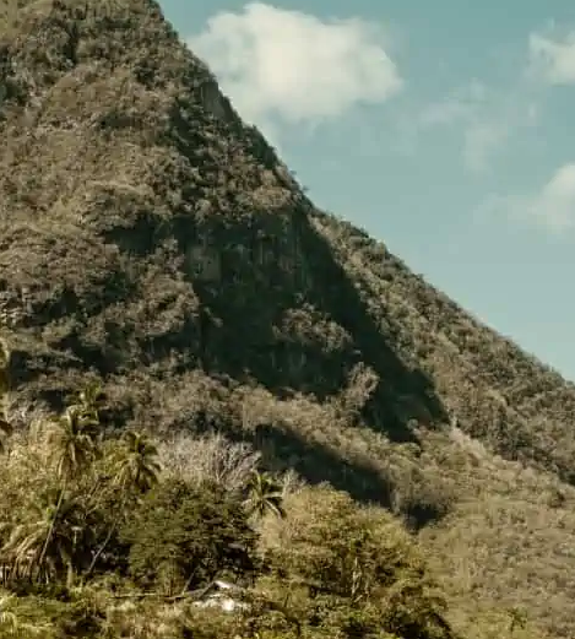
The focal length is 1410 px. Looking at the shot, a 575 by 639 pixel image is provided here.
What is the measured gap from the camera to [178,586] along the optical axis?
2990 inches

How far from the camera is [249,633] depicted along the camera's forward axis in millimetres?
72827

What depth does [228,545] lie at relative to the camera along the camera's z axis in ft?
258

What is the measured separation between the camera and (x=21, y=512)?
243ft

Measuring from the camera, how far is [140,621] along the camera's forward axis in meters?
67.0

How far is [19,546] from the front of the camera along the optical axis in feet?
234

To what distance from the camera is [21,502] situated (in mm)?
75159

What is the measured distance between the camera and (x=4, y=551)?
7191 cm
